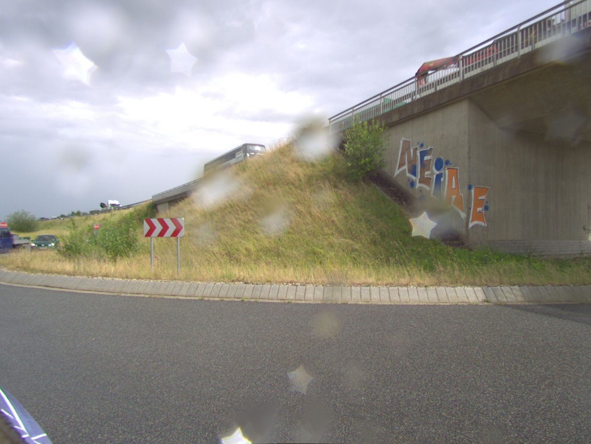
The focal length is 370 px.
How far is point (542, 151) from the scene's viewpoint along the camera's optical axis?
599 inches

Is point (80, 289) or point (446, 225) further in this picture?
point (446, 225)

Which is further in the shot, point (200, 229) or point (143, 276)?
point (200, 229)

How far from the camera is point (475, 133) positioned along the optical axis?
13.4 metres

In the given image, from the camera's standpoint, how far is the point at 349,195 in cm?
1410

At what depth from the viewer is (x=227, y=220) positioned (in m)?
14.4

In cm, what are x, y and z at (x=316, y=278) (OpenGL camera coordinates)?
(46, -123, -823)

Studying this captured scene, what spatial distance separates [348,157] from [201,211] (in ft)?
24.2

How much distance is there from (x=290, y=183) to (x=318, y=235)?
411cm

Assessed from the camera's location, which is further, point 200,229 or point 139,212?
point 139,212

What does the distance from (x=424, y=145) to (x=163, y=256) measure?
11.0 meters

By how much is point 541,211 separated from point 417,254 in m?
7.75

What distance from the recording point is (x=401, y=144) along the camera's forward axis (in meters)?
16.2

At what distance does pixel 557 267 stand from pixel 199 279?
9.19 m

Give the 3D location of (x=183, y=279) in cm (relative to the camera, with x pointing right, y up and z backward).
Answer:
(-252, -125, -832)

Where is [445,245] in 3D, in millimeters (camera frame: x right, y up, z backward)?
(4811, -737, -11748)

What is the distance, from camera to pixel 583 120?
44.0 feet

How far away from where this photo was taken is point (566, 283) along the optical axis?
7240 mm

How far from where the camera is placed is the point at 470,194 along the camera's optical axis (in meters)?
13.2

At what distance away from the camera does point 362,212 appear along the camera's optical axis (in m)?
13.2

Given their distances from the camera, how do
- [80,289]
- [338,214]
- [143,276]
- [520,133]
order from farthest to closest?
1. [520,133]
2. [338,214]
3. [143,276]
4. [80,289]

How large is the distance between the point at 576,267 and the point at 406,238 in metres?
4.46

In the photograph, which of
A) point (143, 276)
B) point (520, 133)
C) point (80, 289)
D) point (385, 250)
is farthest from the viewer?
point (520, 133)
